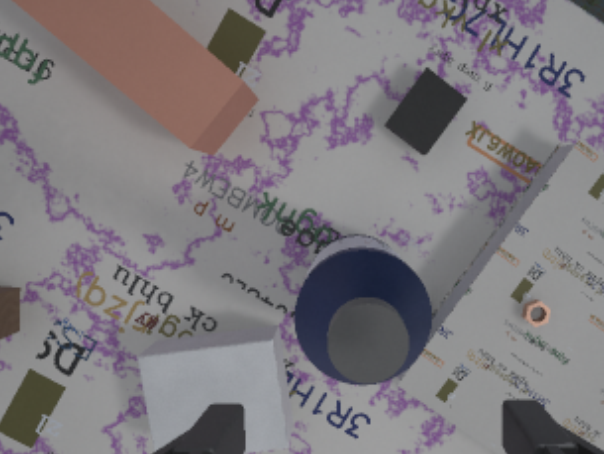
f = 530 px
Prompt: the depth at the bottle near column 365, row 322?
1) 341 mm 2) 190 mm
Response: 2)

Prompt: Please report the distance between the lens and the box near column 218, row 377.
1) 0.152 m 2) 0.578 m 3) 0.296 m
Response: 3)

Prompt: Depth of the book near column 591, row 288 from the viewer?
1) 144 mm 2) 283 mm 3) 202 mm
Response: 2)

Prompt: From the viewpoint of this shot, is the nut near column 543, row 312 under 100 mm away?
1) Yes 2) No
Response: 2)

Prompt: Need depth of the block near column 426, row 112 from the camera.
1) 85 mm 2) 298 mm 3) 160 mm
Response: 2)

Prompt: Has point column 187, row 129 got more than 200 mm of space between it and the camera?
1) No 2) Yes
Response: 2)

